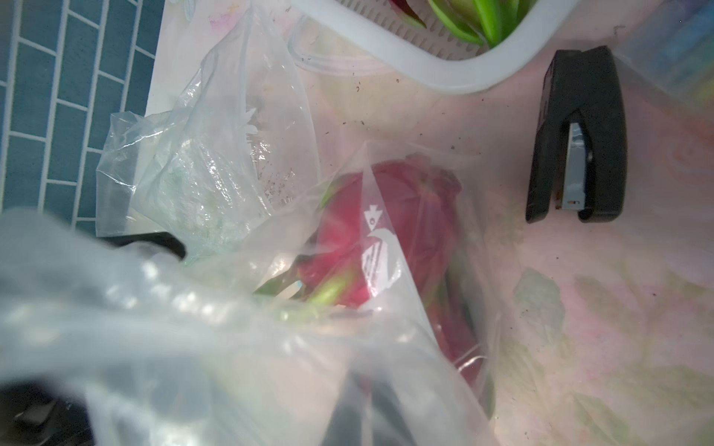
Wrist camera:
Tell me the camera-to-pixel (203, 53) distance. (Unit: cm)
37.5 cm.
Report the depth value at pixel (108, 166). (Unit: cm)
47.0 cm.
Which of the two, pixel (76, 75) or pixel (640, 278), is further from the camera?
Pixel (76, 75).
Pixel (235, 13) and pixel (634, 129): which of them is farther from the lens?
Pixel (235, 13).
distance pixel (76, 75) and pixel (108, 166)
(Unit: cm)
13.8 cm.
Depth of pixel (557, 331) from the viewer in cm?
18.7 cm.
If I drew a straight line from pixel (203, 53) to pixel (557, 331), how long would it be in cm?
53.2 cm.
